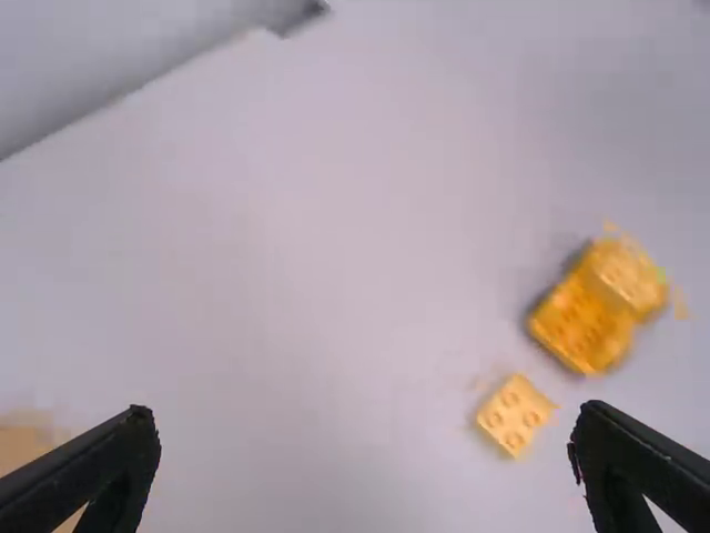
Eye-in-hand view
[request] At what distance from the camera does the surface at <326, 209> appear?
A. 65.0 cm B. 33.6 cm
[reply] B
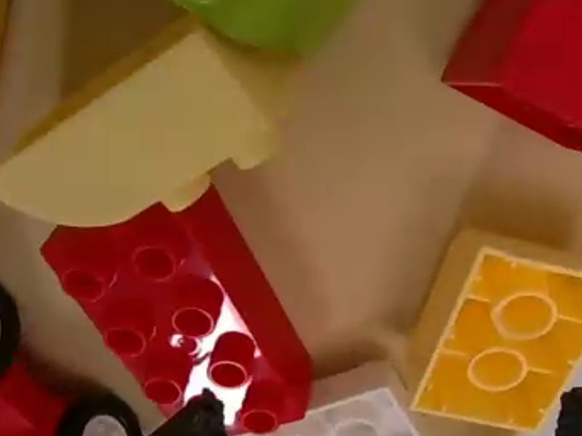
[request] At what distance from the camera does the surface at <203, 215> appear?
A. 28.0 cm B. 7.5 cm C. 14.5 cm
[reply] C
